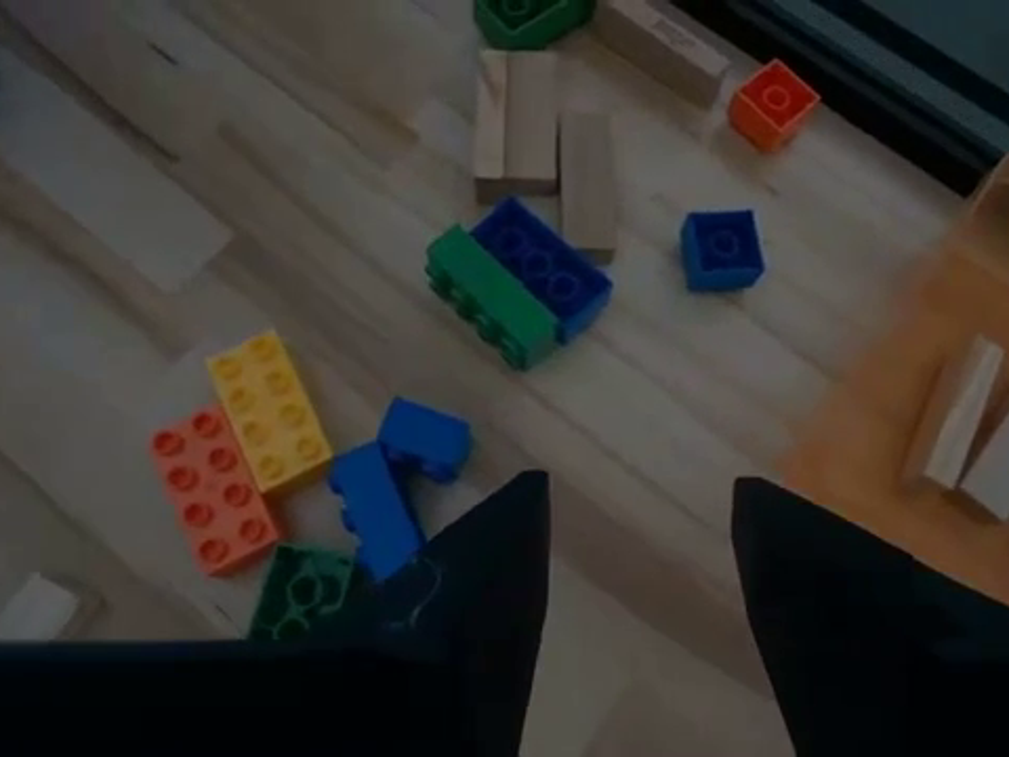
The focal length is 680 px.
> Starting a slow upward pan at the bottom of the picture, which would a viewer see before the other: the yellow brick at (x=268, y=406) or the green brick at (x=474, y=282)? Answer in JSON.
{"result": "the yellow brick"}
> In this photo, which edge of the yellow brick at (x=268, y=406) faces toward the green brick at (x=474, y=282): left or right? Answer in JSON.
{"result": "right"}
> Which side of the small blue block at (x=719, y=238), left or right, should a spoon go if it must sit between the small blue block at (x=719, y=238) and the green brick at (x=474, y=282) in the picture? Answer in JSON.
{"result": "left"}
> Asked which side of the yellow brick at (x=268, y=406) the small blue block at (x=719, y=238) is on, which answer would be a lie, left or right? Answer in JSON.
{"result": "left"}
